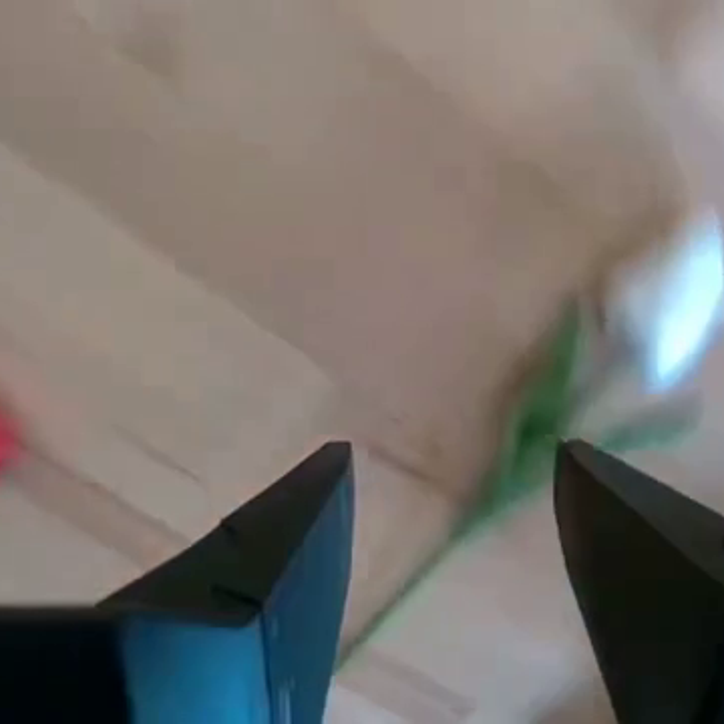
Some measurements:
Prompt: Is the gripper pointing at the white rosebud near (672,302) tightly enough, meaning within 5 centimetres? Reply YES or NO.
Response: NO

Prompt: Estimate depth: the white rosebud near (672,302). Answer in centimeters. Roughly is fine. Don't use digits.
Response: Twenty-two centimetres

